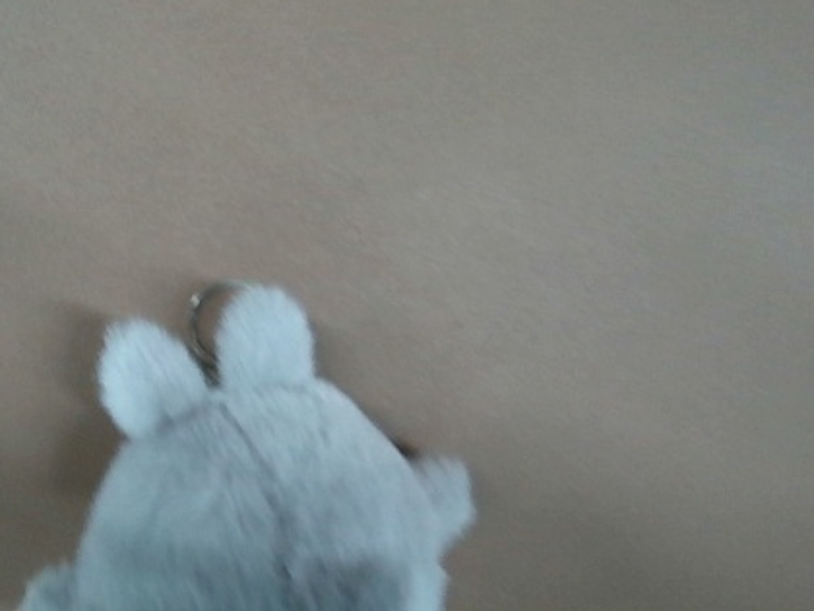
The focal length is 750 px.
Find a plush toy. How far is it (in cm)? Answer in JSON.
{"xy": [249, 592], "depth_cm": 15.6}
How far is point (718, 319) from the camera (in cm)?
23.3
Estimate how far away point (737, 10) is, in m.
0.22
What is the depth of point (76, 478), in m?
0.20
